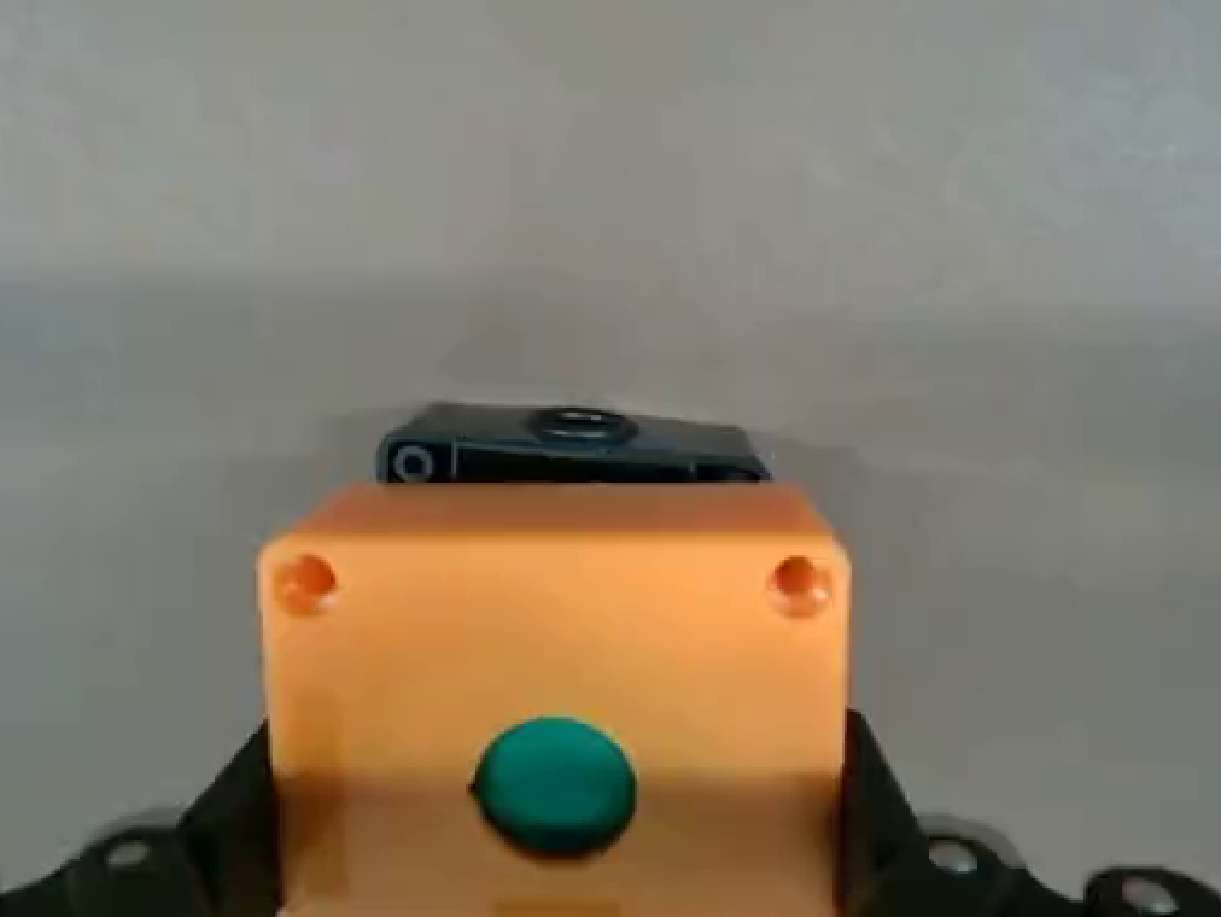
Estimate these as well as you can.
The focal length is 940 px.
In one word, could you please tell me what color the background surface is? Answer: Gray
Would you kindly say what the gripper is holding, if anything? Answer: The gripper appears to be holding an orange box with a round green button on it.
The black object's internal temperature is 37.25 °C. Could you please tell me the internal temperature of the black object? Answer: The internal temperature of the black object is 37.25 °C.
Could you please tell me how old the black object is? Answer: Sorry, I can't tell.
